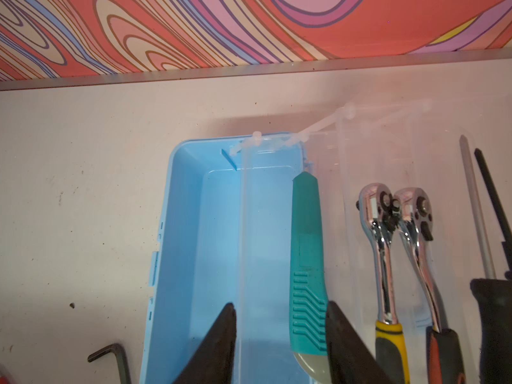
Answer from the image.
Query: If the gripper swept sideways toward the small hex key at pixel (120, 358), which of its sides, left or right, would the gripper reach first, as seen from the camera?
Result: right
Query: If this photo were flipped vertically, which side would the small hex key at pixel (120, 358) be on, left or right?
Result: left
